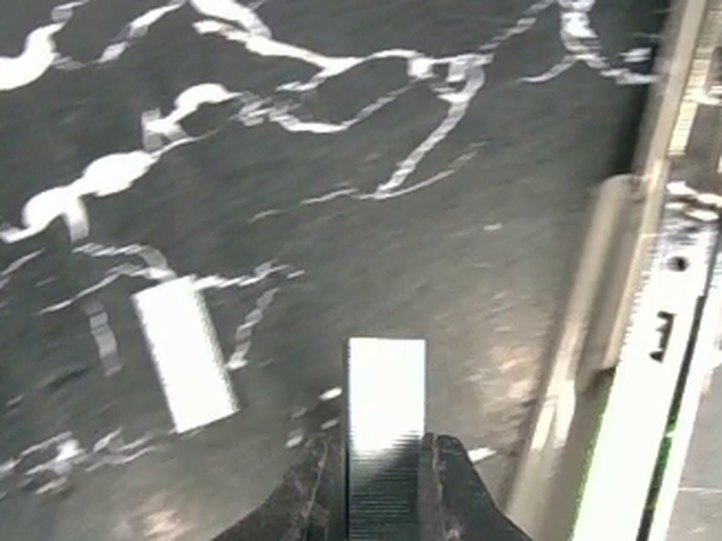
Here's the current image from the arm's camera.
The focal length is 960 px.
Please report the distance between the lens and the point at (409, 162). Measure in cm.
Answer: Approximately 22.4 cm.
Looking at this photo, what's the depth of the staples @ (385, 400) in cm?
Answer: Approximately 14.6 cm.
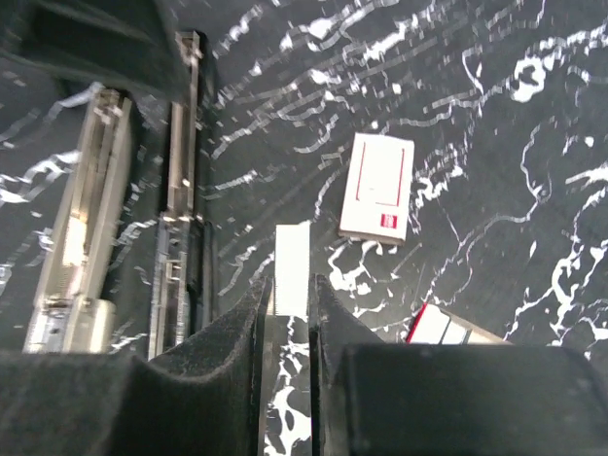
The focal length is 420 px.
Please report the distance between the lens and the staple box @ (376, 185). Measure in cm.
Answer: Approximately 26.0 cm.
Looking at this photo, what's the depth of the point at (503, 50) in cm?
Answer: Approximately 31.5 cm.
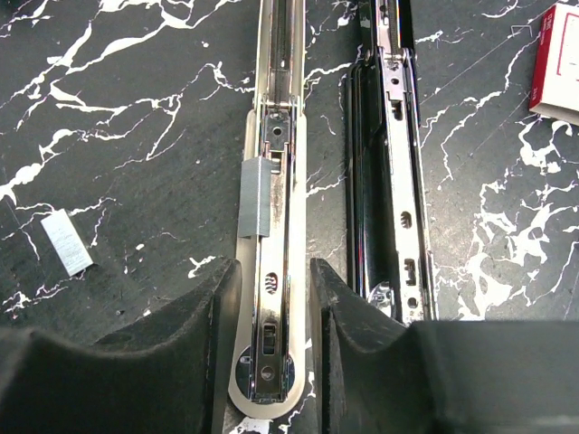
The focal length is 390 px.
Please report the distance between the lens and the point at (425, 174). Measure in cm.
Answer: Approximately 21.5 cm.
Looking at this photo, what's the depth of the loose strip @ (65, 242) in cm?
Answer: Approximately 18.8 cm.
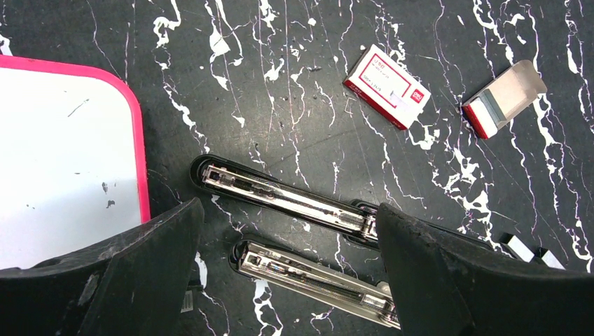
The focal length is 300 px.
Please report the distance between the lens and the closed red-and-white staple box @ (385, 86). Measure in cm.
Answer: Approximately 25.6 cm.
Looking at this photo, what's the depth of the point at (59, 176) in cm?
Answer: Approximately 15.7 cm.
